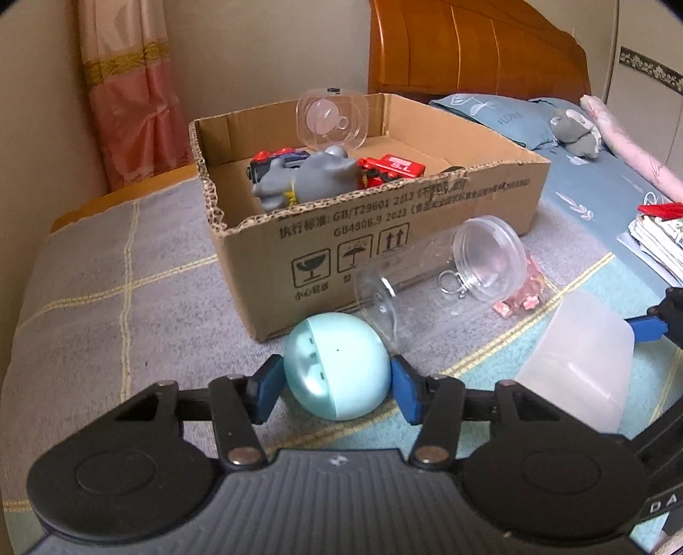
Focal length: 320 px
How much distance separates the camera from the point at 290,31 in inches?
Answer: 30.2 in
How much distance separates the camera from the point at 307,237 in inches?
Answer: 5.2 in
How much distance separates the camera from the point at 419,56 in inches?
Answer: 33.0 in
